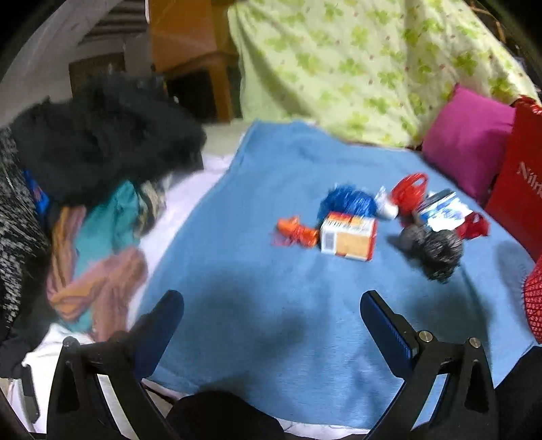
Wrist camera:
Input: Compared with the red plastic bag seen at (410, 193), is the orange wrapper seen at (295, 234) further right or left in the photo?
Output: Left.
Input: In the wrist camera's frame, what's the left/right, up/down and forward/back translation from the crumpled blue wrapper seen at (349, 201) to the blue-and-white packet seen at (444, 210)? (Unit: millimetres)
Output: Right: 169 millimeters, down: 13 millimeters and back: 67 millimeters.
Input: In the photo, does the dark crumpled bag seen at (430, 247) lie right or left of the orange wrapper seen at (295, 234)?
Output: Right.
